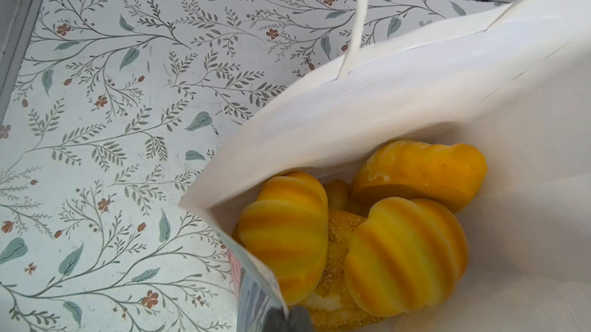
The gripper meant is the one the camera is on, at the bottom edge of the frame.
* **end effector line-up move for the bag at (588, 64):** 14 centimetres right; 5 centimetres up.
* **remaining TCP advance to the bag:** 8 centimetres.
